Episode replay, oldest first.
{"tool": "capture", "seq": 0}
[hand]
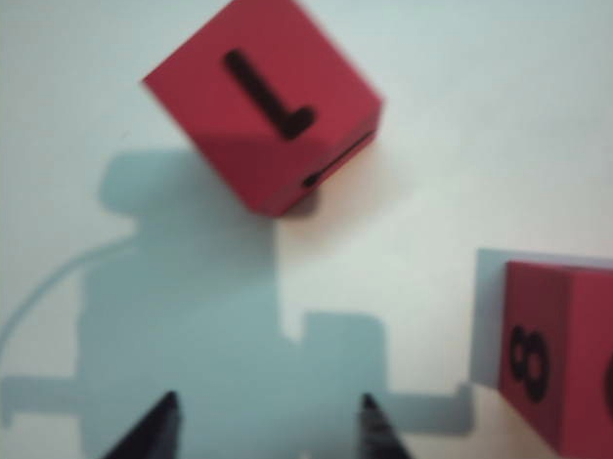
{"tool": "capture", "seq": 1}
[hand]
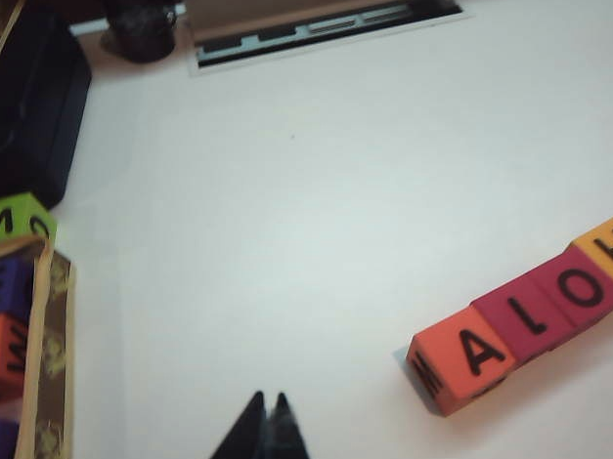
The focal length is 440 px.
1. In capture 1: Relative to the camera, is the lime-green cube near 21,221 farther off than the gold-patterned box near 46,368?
Yes.
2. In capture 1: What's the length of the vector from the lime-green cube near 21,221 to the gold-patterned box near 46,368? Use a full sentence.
The Euclidean distance from the lime-green cube near 21,221 to the gold-patterned box near 46,368 measures 14.1 cm.
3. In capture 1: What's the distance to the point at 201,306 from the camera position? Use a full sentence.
The distance between the lens and the point at 201,306 is 39.7 cm.
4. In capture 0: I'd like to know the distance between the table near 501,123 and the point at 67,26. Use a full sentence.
From the table near 501,123 to the point at 67,26 it is 18.0 cm.
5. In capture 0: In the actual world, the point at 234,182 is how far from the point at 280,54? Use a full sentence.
The Euclidean distance from the point at 234,182 to the point at 280,54 measures 3.8 cm.
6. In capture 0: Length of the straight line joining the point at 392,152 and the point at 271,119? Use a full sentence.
From the point at 392,152 to the point at 271,119 it is 6.3 cm.
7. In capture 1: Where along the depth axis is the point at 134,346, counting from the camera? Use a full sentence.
The point at 134,346 lies at roughly 37.9 cm from the camera.
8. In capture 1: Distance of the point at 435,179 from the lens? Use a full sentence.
The depth at the point at 435,179 is 46.3 cm.
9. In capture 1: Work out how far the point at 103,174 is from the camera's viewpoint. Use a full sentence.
The estimated depth of the point at 103,174 from the camera is 50.1 cm.
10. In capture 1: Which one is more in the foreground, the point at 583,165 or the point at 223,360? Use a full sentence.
Of the point at 583,165 and the point at 223,360, the shallower in depth is the point at 223,360.
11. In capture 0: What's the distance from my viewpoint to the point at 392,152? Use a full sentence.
From the lens, the point at 392,152 is about 17.2 cm away.
